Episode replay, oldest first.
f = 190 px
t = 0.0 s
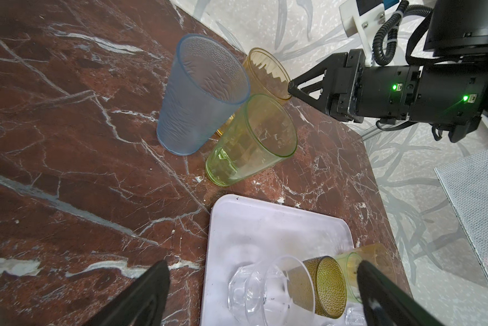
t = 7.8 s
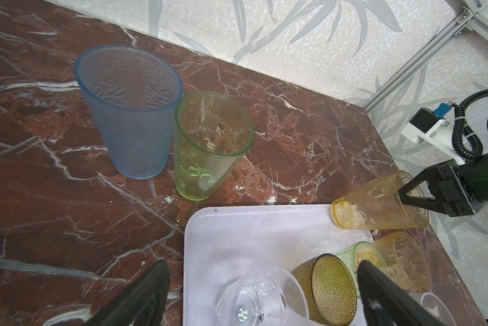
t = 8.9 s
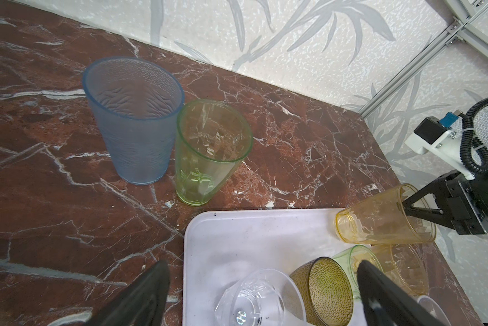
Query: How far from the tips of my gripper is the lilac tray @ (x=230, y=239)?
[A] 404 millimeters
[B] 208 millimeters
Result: [B] 208 millimeters
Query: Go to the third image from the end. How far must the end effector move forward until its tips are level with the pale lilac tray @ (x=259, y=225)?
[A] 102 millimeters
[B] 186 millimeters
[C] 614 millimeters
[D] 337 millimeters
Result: [B] 186 millimeters
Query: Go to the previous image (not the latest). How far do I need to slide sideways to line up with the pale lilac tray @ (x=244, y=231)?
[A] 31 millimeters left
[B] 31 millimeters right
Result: [A] 31 millimeters left
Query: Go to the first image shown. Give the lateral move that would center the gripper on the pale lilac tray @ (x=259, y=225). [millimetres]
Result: 9 millimeters left
